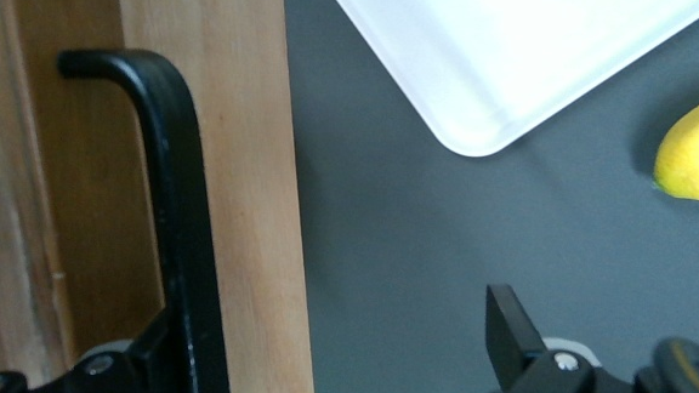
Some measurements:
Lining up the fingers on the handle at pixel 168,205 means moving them 39 mm left and 41 mm up.
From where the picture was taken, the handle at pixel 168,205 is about 111 mm away.
